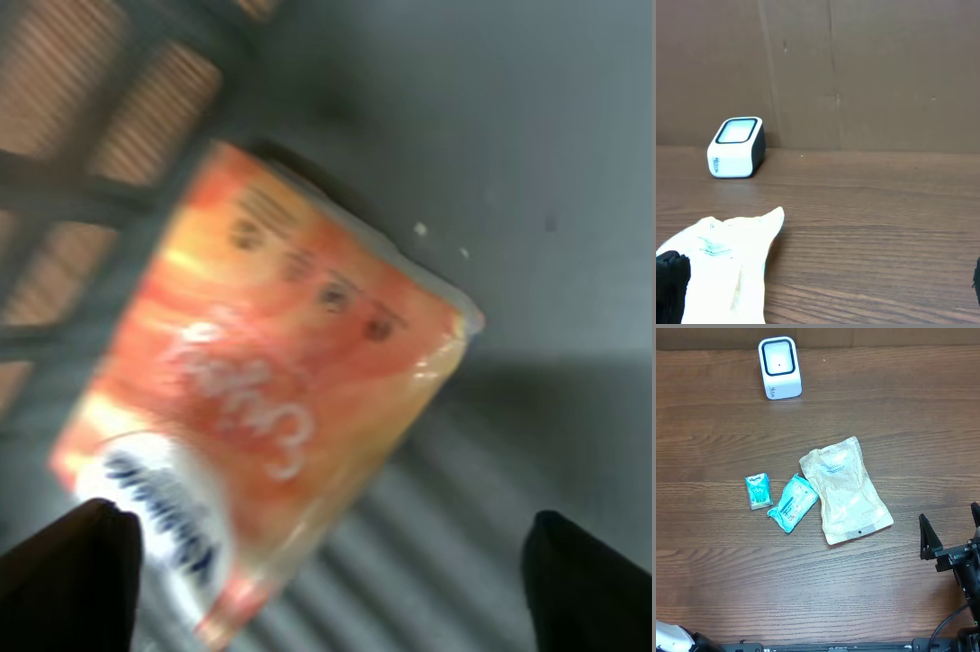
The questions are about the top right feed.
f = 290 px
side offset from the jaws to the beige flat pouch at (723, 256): left 131 millimeters
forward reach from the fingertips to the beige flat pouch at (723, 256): 183 millimeters
